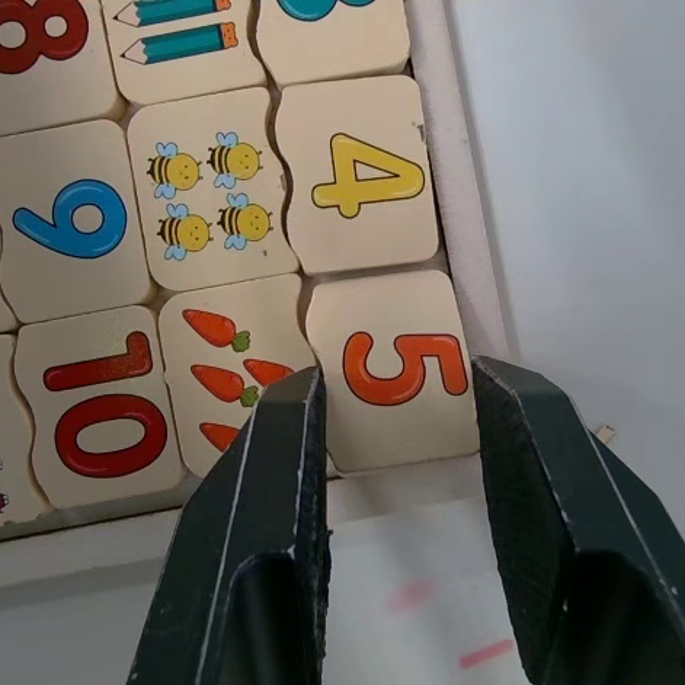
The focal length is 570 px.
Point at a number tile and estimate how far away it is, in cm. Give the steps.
Pixel: (387, 341)
Edge pixels: (376, 276), (407, 461)
Apparent size = √((407 − 376)² + (461 − 276)²) = 188 px
Actual size ≈ 3.5 cm
Depth = focal length × actual size ÷ apparent size = 570 × 3.5 ÷ 188 = 10.6 cm
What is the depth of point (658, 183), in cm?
11.6
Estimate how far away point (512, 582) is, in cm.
7.8
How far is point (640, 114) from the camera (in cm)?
11.5
